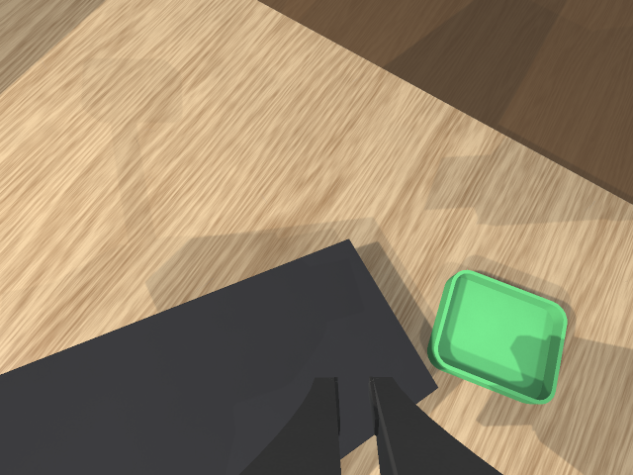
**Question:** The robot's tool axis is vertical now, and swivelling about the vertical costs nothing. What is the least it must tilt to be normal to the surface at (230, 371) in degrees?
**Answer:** 20

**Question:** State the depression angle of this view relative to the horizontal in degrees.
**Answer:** 70

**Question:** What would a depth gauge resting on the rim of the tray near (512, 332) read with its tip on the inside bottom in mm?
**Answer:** 11

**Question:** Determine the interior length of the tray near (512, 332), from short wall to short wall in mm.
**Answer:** 67

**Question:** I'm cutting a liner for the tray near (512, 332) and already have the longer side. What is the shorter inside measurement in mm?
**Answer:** 56

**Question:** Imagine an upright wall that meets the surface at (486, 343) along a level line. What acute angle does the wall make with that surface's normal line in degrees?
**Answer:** 0

